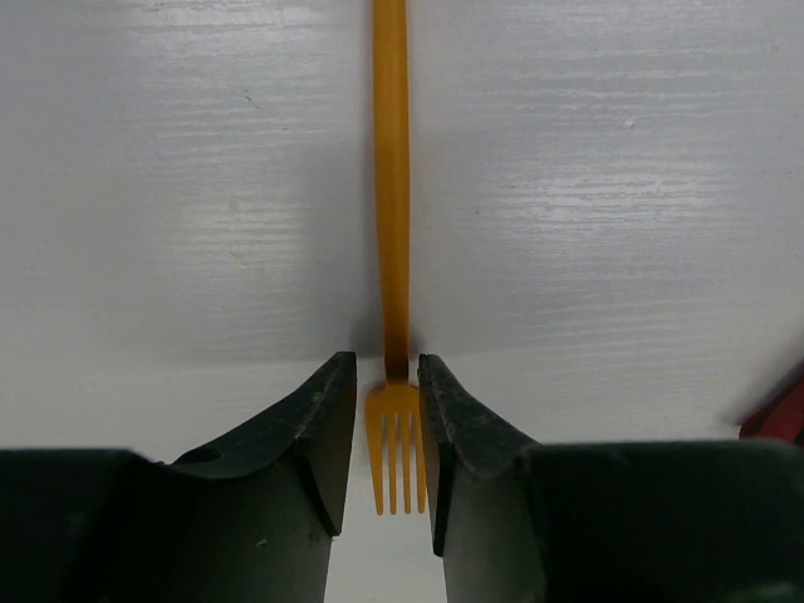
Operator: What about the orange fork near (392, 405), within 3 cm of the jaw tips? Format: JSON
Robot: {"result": true}
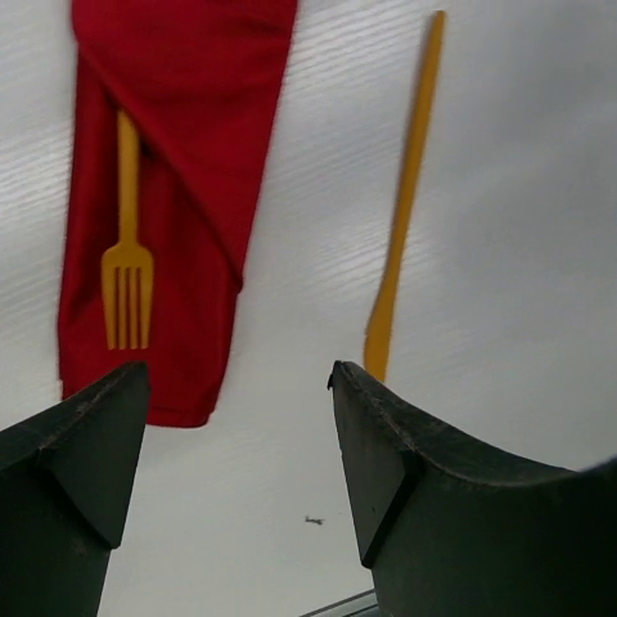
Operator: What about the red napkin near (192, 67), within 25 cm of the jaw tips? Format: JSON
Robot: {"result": true}
